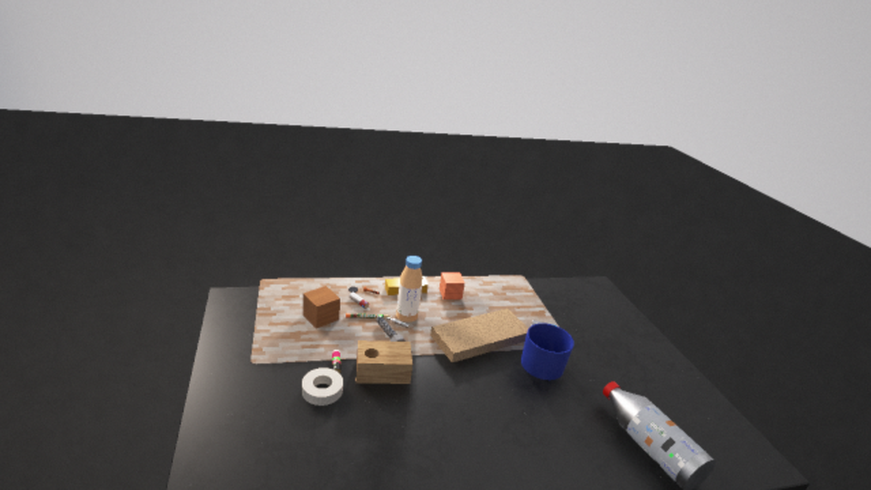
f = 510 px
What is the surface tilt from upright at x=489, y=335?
88 degrees.

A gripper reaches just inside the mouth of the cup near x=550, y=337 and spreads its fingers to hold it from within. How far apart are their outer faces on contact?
83 millimeters.

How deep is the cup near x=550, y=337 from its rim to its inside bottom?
64 millimeters.

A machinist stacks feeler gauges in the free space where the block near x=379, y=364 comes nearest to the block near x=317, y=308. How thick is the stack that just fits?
114 millimeters.

